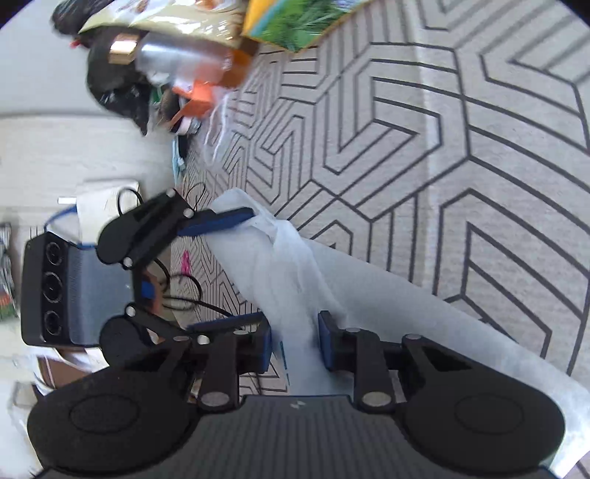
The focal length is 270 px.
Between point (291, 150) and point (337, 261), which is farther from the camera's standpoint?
point (291, 150)

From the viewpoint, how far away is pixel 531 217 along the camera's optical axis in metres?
0.078

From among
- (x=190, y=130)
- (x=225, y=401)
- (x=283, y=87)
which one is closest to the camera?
(x=225, y=401)

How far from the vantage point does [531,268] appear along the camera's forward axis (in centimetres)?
7.9

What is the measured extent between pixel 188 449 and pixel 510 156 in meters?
0.139

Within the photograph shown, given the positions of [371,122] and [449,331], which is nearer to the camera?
[449,331]

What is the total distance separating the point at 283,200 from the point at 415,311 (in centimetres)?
14.2

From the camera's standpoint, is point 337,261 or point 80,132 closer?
point 337,261

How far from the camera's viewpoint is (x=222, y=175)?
1.145 ft

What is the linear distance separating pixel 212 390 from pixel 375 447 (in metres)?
0.040

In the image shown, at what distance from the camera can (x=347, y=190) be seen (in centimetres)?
16.3

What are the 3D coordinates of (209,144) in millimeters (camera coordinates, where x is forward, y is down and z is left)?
(387, -171, 139)

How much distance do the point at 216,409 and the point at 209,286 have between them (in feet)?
1.182

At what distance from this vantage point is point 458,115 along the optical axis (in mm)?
101

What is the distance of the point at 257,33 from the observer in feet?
0.542

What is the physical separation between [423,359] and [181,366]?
7.2 centimetres

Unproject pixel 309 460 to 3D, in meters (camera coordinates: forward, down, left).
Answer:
(0.038, 0.035, -0.002)

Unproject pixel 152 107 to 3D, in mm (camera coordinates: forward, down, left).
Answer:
(472, -321, 319)

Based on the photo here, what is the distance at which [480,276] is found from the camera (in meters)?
0.098

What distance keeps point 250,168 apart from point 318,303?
177 mm

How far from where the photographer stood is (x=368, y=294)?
14.3cm

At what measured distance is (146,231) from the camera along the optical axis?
197mm

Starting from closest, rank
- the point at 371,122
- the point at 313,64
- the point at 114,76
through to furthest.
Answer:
1. the point at 371,122
2. the point at 313,64
3. the point at 114,76
